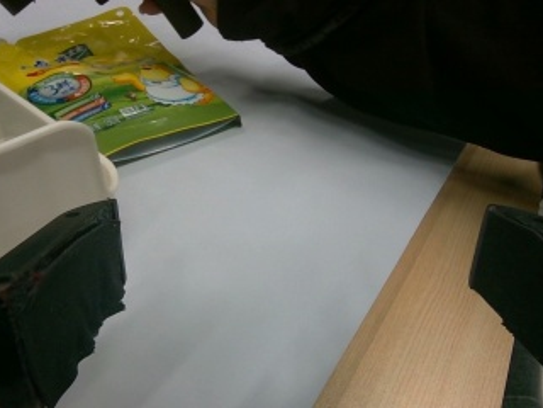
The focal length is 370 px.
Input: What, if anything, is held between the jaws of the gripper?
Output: Nothing
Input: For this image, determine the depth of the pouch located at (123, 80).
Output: Roughly 26.8 cm
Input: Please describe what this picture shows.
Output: A gripper is positioned over a pale grey surface with a wood-grain area beside it, near a yellow and green packet, part of a white container and a dark shape at the top right.
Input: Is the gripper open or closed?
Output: Open
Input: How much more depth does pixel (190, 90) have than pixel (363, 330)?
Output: Roughly 8.3 cm
